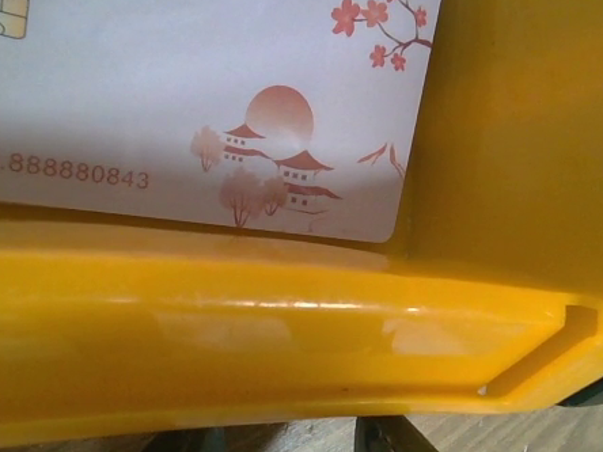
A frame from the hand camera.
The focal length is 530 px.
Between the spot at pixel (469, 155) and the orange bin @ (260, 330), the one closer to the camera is the orange bin @ (260, 330).
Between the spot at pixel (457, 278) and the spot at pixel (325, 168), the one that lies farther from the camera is the spot at pixel (325, 168).
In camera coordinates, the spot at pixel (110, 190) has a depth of 3 in.
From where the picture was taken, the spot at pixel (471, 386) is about 3 in away.
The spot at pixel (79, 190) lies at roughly 3 in from the camera.
